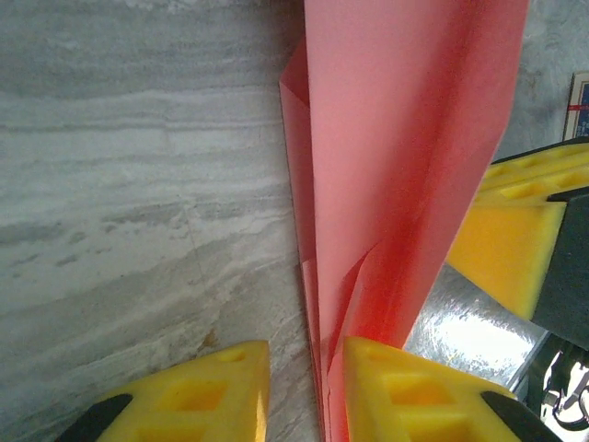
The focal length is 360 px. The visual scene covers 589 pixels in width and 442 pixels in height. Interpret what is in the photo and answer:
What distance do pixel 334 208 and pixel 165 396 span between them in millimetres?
57

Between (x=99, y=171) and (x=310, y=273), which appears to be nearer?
(x=99, y=171)

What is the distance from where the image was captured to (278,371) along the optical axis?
3.87 inches

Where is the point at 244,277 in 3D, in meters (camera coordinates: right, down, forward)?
(-0.013, 0.013, 0.085)

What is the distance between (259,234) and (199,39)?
0.139 feet

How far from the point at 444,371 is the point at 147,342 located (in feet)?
0.195

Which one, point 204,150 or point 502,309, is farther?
point 502,309

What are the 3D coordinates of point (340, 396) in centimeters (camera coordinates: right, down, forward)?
(1.3, 5.5, 11.3)

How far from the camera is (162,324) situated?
0.074 m

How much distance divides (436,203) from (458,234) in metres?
0.012

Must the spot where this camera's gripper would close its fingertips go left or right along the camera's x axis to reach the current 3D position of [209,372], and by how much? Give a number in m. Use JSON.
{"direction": "left", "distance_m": 0.019}

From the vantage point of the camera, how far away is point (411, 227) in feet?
0.379

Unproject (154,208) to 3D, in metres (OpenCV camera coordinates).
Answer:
(-0.027, -0.002, 0.068)

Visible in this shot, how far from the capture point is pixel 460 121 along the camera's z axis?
110mm

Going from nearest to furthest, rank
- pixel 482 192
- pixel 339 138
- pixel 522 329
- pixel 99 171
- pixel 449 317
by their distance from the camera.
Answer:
1. pixel 99 171
2. pixel 339 138
3. pixel 482 192
4. pixel 449 317
5. pixel 522 329

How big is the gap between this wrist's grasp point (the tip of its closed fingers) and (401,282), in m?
0.044

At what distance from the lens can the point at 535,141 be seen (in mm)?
182

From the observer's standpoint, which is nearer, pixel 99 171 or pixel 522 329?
pixel 99 171

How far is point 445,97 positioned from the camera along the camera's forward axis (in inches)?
4.21

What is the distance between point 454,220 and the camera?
0.367 feet

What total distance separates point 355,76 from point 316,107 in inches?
0.53

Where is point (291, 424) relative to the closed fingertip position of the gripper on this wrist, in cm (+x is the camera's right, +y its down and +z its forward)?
(-0.4, 2.5, 1.4)

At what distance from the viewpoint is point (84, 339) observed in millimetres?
65

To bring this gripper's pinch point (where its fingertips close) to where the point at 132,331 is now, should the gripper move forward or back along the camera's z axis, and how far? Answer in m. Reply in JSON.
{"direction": "back", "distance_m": 0.023}

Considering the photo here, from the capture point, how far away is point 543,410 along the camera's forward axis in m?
0.283

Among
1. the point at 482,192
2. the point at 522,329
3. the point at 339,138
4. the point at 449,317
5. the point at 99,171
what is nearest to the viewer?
the point at 99,171
